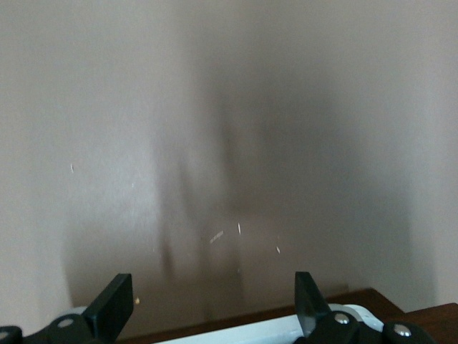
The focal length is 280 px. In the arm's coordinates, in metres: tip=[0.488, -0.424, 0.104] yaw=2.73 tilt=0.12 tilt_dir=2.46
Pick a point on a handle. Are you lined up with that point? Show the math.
Handle: at (265, 331)
Where the gripper would land: (207, 224)
Gap right in the picture ≈ 0.034 m
Gap up in the picture ≈ -0.047 m
Picture right, in the arm's axes = (cos(yaw), sin(yaw)) = (cos(2.73), sin(2.73)) = (-0.916, 0.400)
Picture up, in the arm's axes = (-sin(yaw), cos(yaw)) = (-0.400, -0.916)
Move = gap right × picture right + gap up × picture up = 0.034 × (-0.916, 0.400) + (-0.047) × (-0.400, -0.916) = (-0.012, 0.057) m
New position = tip + move = (0.488, -0.424) + (-0.012, 0.057) = (0.476, -0.367) m
Distance to move = √((-0.012)² + 0.057²) = 0.058 m
Lined up (within 0.02 m)? 0.058 ≥ 0.02, so no
